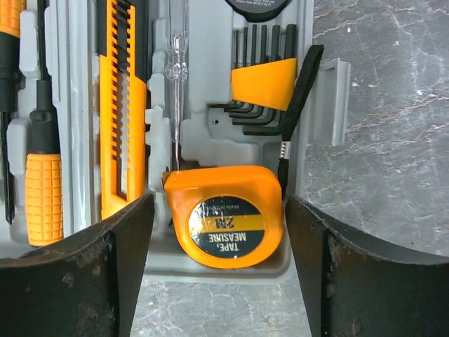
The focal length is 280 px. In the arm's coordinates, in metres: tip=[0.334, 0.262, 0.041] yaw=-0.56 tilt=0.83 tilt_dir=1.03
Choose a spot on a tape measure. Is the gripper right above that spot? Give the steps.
Tape measure: pixel (226, 208)
Spot straight below the gripper: (219, 202)
Offset right in the image ≈ 0.004 m
Offset up in the image ≈ -0.001 m
Image right, in the arm's axes = (cos(yaw), sin(yaw)) = (cos(-0.56), sin(-0.56)) = (0.847, -0.531)
Image up, in the arm's axes = (-sin(yaw), cos(yaw)) = (0.531, 0.847)
Move = offset right · image right + offset up · image up = 0.004 · (0.847, -0.531) + (-0.001) · (0.531, 0.847) = (0.003, -0.003) m
Goal = tip + move = (0.334, 0.262) + (0.003, -0.003) = (0.337, 0.259) m
Length of the move = √(0.003² + (-0.003)²) = 0.004 m
Lined up (within 0.02 m)? 0.004 < 0.02, so yes
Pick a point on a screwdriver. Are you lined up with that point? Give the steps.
Screwdriver: pixel (43, 175)
Spot straight below the gripper: (219, 202)
Offset right in the image ≈ -0.097 m
Offset up in the image ≈ 0.016 m
Image right, in the arm's axes = (cos(yaw), sin(yaw)) = (cos(-0.56), sin(-0.56)) = (0.847, -0.531)
Image up, in the arm's axes = (-sin(yaw), cos(yaw)) = (0.531, 0.847)
Move = offset right · image right + offset up · image up = -0.097 · (0.847, -0.531) + 0.016 · (0.531, 0.847) = (-0.074, 0.065) m
Goal = tip + move = (0.334, 0.262) + (-0.074, 0.065) = (0.260, 0.327) m
Length of the move = √((-0.074)² + 0.065²) = 0.098 m
Lined up (within 0.02 m)? 0.098 ≥ 0.02, so no
